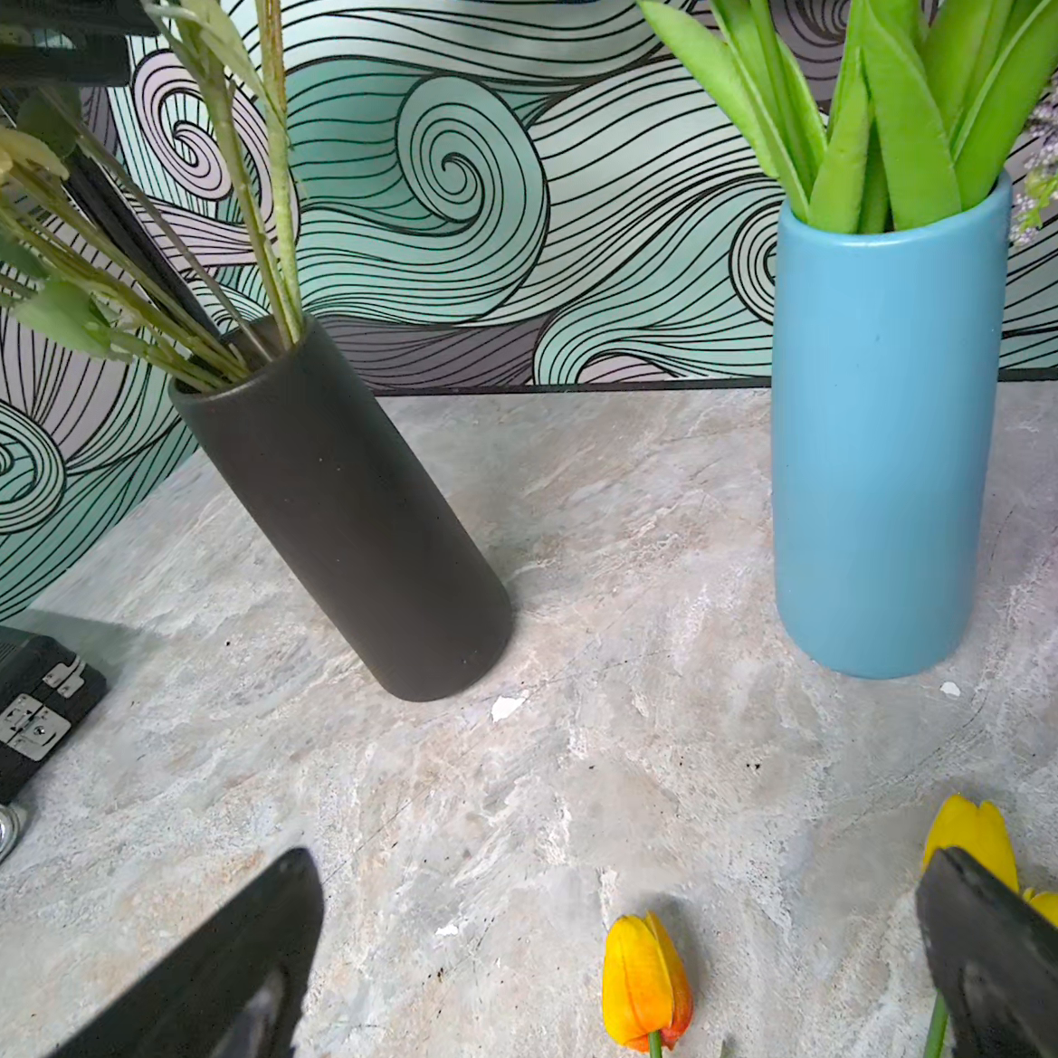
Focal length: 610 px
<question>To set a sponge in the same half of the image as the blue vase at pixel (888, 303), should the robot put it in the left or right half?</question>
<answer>Right</answer>
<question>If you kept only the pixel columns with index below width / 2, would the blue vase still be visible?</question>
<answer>No</answer>
